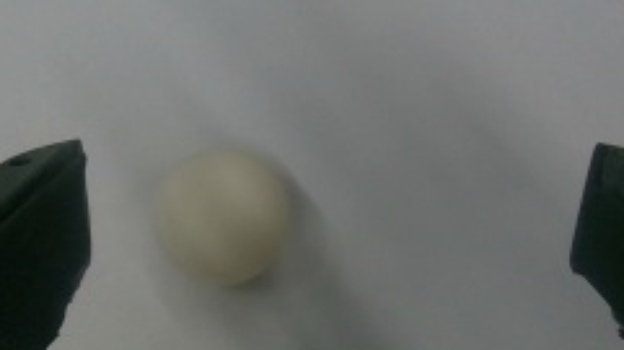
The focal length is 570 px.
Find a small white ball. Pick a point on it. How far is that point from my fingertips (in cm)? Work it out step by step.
Where the fingertips would meet: at (318, 172), depth ~ 11.2 cm
Small white ball: at (226, 216), depth ~ 15.1 cm
Ahead = object depth - fingertip depth = 15.1 - 11.2 = 3.9 cm
Right of the fingertips ~ -2.1 cm
Down from the fingertips ~ 1.4 cm
Total distance = sqrt(ahead**2 + right**2 + down**2) = sqrt(3.9**2 + (-2.1)**2 + 1.4**2) = 4.6 cm
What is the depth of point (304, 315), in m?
0.179
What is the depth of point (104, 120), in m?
0.198
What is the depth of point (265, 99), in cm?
20.2
